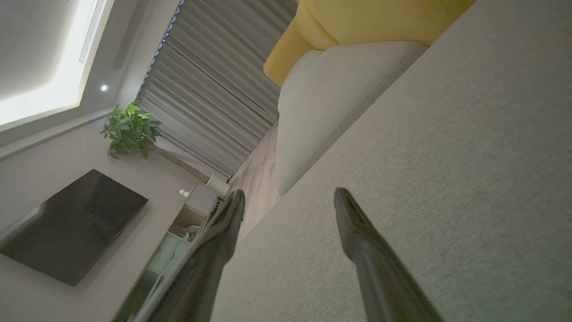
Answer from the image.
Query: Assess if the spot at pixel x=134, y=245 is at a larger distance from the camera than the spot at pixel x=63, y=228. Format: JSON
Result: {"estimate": true}
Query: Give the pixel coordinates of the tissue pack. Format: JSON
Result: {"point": null}
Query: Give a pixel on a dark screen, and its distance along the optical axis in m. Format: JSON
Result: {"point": [66, 223], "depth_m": 2.0}
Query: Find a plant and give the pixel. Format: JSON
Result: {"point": [129, 129]}
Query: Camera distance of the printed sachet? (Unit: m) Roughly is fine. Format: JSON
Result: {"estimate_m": null}
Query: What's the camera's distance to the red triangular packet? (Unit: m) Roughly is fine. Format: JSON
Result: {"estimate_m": null}
